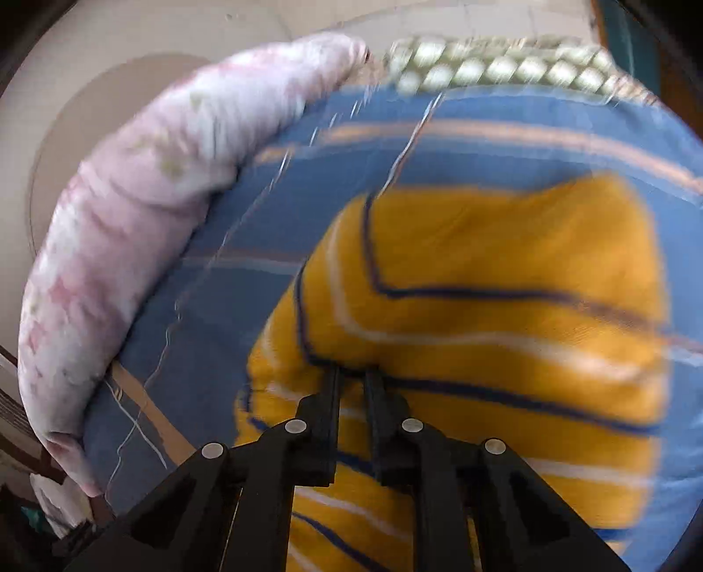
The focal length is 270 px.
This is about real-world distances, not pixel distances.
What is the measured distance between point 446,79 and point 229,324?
449mm

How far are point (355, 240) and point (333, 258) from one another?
0.018 meters

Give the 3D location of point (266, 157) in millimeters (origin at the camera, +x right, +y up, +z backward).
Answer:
(-140, 249, -404)

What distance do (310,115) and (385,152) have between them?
11.34 inches

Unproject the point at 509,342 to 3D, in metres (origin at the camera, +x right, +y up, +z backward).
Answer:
(0.064, -0.016, -0.092)

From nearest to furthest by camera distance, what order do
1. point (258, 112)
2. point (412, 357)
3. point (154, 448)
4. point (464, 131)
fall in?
point (412, 357), point (154, 448), point (464, 131), point (258, 112)

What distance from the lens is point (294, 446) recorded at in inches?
2.65

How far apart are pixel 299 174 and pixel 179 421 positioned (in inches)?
12.51

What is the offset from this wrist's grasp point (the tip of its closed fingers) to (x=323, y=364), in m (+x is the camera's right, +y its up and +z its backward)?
(-0.012, 0.008, 0.006)

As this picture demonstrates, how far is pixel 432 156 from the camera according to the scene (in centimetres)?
24.7

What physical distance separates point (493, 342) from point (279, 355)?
102mm

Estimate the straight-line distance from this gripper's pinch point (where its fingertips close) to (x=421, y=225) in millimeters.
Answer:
95

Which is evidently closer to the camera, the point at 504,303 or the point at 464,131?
the point at 504,303

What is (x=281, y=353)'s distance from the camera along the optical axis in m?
0.135

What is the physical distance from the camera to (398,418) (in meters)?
0.079

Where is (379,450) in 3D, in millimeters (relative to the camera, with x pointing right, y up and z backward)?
(9, -41, -66)

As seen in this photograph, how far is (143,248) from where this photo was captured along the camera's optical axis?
0.939 feet

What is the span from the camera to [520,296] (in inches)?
3.84

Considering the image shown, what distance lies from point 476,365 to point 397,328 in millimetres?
37

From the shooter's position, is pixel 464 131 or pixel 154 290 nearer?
pixel 464 131

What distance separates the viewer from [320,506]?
0.089 meters

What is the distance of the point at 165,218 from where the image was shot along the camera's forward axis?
301 mm

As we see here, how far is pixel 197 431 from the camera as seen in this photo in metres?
0.181

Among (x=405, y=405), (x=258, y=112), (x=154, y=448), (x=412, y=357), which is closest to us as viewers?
(x=405, y=405)

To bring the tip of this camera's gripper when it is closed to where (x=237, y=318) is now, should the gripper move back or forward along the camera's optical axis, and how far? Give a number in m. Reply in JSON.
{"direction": "forward", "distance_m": 0.099}

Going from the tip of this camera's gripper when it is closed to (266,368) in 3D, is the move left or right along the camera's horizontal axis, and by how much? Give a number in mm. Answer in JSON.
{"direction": "left", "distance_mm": 44}

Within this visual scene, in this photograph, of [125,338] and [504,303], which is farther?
[125,338]
